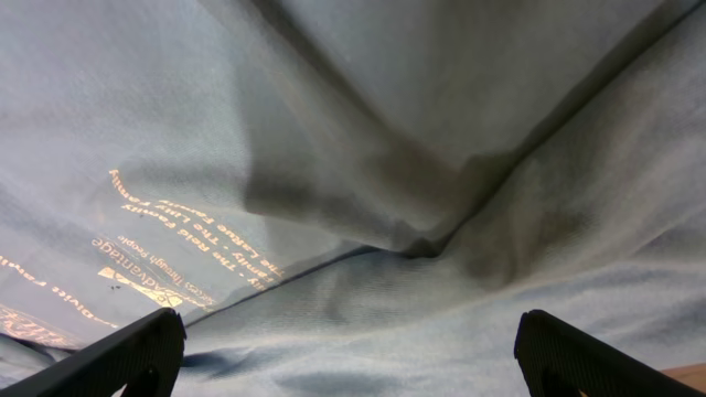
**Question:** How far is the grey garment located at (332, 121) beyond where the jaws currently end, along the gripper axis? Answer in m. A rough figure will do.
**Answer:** Approximately 0.04m.

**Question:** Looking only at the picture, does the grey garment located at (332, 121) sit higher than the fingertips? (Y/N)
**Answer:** Y.

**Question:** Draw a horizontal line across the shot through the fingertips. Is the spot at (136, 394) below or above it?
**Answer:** Below.

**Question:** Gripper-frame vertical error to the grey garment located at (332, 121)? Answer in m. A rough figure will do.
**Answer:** Up 0.05m.

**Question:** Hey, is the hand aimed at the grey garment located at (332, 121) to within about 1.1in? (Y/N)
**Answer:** N

